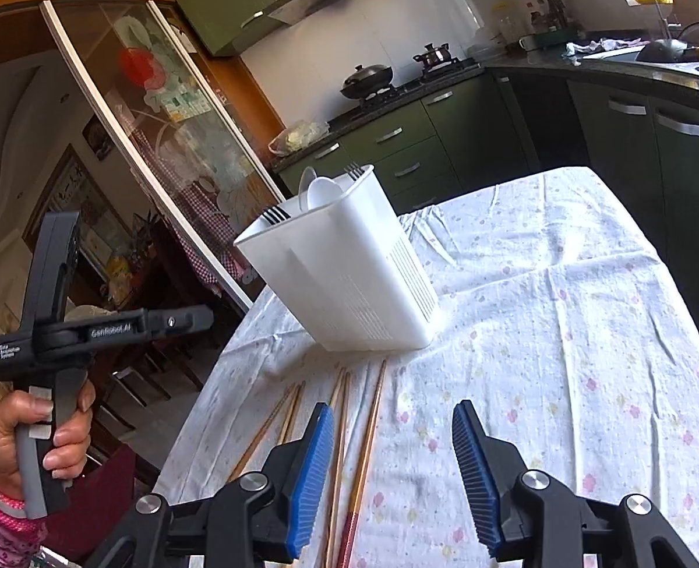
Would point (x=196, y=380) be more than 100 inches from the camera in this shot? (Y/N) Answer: N
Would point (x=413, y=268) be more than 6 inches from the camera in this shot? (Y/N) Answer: Y
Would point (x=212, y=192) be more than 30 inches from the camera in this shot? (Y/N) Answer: Y
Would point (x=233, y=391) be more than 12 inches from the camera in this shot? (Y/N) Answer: Y
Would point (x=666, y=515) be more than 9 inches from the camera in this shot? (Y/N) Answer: N
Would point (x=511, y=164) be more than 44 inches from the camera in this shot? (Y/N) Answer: Y
